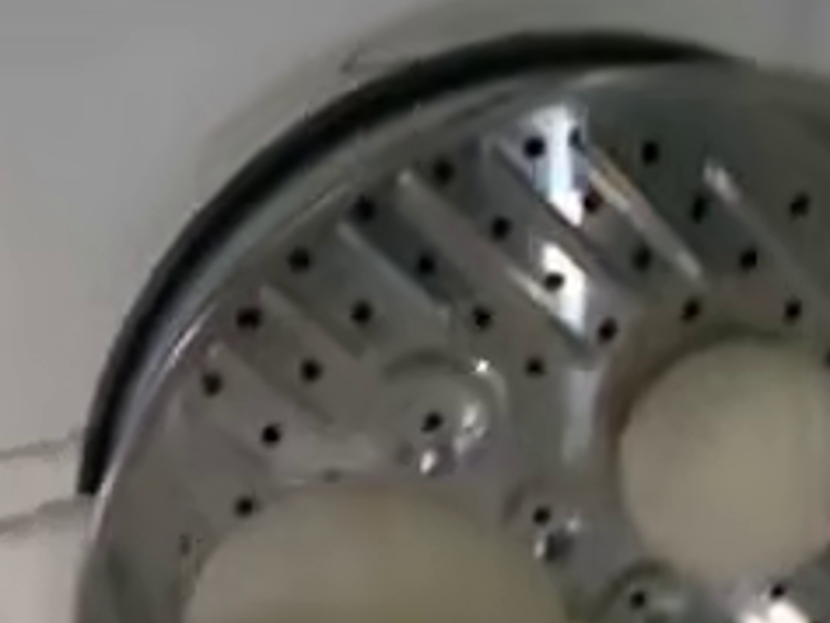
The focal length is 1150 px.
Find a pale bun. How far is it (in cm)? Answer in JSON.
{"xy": [740, 446], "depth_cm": 33.6}
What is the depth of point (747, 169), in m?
0.345
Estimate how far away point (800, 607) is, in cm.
40.4
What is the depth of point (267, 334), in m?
0.341
